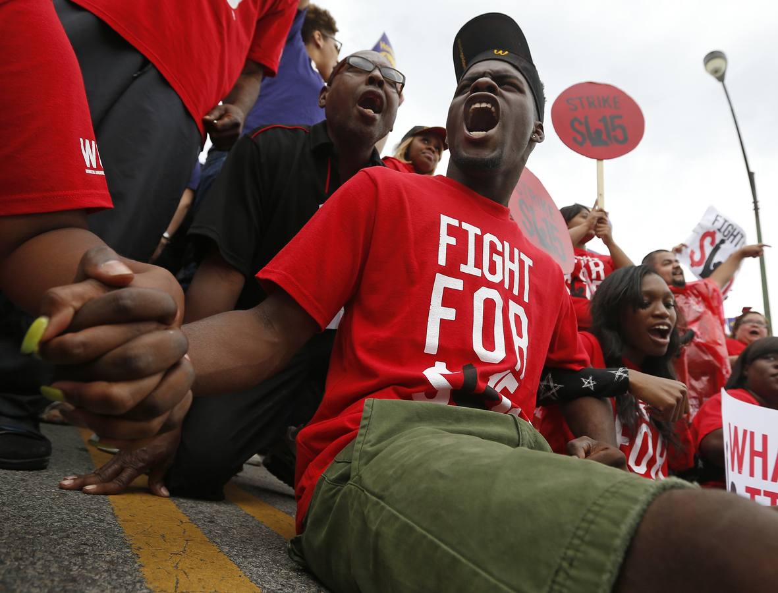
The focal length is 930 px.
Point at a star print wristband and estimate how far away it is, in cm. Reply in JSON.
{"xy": [581, 383], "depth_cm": 177.6}
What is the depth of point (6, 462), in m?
1.620
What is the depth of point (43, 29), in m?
1.249
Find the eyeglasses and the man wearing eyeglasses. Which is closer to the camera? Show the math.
Eyeglasses: at (372, 66), depth ≈ 220.1 cm
Man wearing eyeglasses: at (251, 241), depth ≈ 198.5 cm
Comparison: 198.5 < 220.1
Closer to the camera: man wearing eyeglasses
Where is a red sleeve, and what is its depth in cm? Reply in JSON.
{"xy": [333, 261], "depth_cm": 147.2}
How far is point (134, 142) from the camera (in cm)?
179.4
